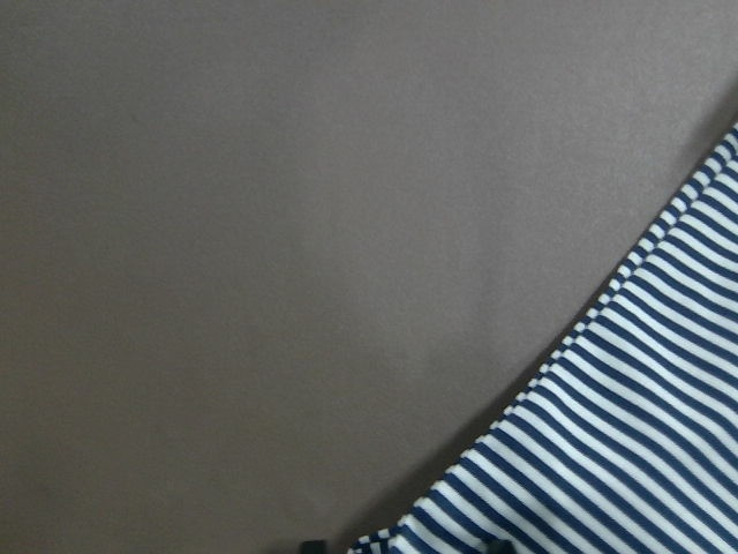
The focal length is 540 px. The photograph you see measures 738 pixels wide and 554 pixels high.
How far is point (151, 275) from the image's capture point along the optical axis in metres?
0.162

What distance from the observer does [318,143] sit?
171 mm

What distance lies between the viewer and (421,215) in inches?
6.78

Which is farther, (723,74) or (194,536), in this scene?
(723,74)

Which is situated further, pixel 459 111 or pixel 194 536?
pixel 459 111

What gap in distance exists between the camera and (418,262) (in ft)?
0.559

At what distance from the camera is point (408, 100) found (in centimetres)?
17.6

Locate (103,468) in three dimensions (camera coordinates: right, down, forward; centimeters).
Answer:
(-7.7, 5.4, 15.5)

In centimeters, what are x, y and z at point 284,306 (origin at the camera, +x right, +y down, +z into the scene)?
(-2.6, 0.8, 16.5)

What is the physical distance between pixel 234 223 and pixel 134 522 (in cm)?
9.2

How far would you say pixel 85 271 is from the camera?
0.161 meters

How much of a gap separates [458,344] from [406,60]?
94 mm

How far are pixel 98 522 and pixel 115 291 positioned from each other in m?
0.067

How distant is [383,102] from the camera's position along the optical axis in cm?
17.5

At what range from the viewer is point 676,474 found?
160 millimetres

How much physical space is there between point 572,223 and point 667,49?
0.240 ft

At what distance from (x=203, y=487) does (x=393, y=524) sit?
5.7 cm

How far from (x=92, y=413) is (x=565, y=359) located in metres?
0.143

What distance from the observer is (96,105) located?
0.166 m

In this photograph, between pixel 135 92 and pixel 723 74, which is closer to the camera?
pixel 135 92

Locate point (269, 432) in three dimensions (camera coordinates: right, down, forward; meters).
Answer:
(-0.030, 0.046, 0.161)
